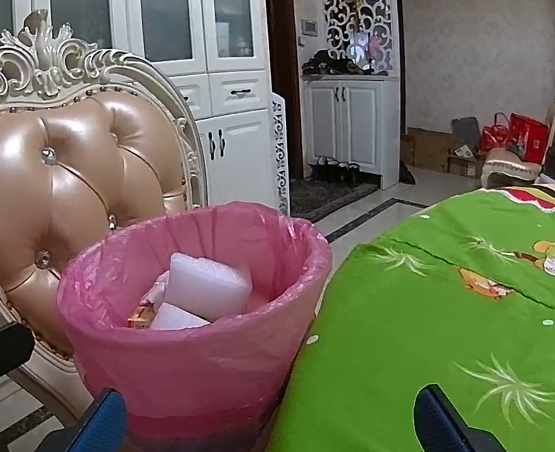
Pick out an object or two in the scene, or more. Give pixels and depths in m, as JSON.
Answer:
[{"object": "green-clothed worktop", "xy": [551, 377], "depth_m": 0.208}]

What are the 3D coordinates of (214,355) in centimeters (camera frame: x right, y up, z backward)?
(-3.9, -7.8, -22.5)

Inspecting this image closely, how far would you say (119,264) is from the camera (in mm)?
391

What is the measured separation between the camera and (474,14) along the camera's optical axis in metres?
3.156

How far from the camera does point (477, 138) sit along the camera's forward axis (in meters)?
3.590

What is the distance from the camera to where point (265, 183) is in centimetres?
211.7

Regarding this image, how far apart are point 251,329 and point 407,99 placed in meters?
4.338

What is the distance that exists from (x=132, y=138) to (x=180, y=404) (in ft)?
1.493

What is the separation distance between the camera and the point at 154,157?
599 millimetres

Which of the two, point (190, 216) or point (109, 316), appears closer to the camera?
point (109, 316)

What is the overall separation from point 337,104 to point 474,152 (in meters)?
1.565

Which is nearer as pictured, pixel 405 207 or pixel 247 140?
pixel 247 140

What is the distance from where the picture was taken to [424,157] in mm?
3967

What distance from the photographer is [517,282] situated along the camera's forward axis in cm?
32.6

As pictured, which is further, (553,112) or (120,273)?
(553,112)

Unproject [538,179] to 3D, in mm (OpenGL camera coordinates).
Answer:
(1720, 382, -2148)

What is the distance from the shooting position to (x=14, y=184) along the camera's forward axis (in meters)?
0.377

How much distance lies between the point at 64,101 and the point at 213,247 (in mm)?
337
